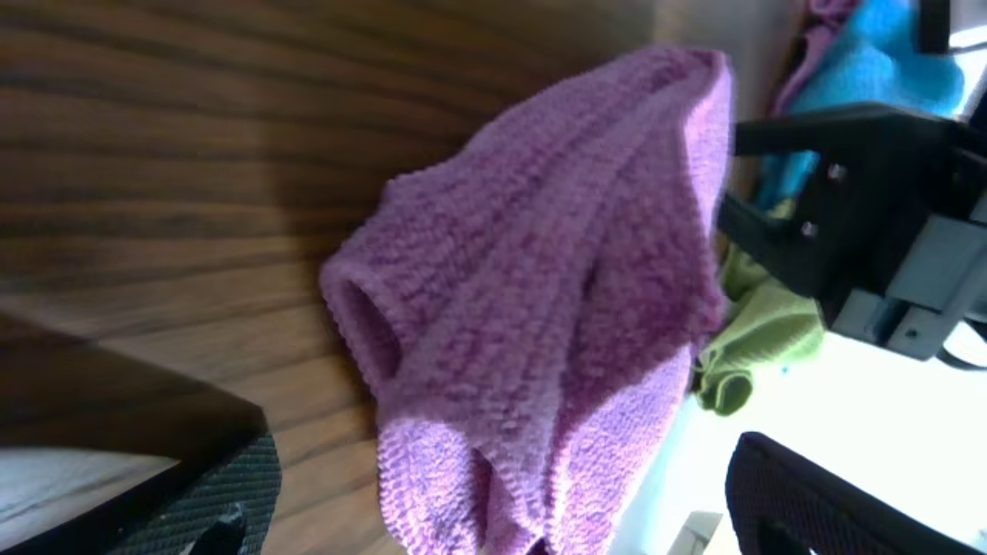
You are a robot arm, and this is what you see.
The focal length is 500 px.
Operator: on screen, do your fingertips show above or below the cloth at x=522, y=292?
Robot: below
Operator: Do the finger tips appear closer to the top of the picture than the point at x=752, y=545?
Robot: yes
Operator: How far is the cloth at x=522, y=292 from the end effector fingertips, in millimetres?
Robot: 35
